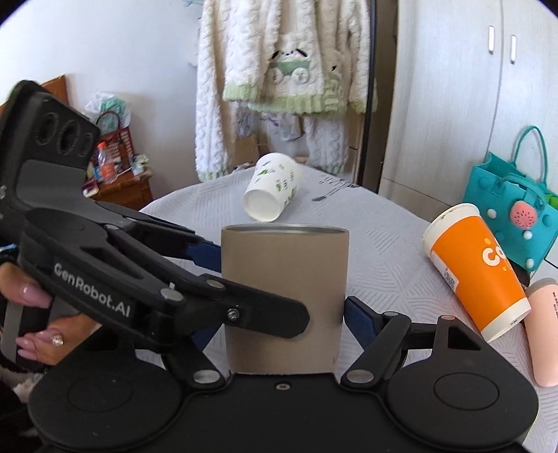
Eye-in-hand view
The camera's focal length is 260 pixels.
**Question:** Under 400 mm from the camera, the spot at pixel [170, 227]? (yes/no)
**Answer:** Yes

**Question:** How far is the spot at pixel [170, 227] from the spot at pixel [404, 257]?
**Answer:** 256 mm

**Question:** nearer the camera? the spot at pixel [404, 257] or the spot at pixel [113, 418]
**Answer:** The spot at pixel [113, 418]

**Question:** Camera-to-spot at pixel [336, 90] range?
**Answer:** 685 mm

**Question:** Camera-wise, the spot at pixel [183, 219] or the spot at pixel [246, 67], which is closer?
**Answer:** The spot at pixel [183, 219]

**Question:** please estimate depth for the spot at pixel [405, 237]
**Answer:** 317 mm

